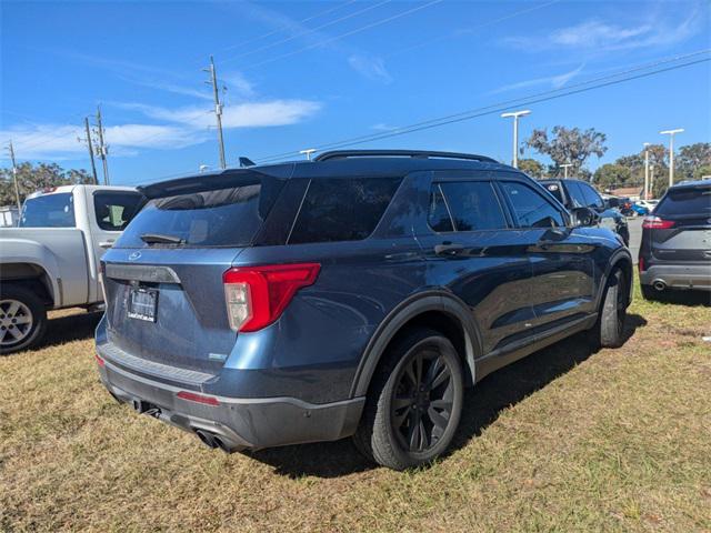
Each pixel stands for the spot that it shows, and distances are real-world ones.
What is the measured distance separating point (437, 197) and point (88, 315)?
6.73 m

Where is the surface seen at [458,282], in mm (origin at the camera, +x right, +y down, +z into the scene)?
(630, 99, 3160)

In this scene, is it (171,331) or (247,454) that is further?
(247,454)

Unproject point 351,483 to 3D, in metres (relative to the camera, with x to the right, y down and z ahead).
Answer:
(-0.02, 1.23, 2.93)

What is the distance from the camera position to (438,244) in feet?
10.1

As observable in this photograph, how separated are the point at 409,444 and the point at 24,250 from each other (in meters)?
4.88

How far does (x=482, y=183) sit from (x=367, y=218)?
52.0 inches

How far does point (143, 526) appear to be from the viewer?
2.62 meters

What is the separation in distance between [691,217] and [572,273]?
2896 millimetres

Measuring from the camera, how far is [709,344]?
201 inches

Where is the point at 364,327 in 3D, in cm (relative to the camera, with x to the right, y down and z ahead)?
(5, 31, 260)

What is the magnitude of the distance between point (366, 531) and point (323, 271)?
129 cm

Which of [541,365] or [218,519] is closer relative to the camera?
[218,519]

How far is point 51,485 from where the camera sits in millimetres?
3027

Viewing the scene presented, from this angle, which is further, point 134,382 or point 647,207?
point 647,207

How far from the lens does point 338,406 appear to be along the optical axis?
8.36 feet

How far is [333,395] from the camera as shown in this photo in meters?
2.52

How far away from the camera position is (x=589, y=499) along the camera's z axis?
2.70m

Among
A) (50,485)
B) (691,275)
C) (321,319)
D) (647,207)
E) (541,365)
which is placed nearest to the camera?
(321,319)

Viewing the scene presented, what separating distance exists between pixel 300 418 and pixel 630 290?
4.59 metres

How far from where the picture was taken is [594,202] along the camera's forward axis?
11.1m

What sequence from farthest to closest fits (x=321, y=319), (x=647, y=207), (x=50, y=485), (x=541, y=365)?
(x=647, y=207) → (x=541, y=365) → (x=50, y=485) → (x=321, y=319)

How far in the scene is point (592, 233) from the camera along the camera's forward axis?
16.2ft
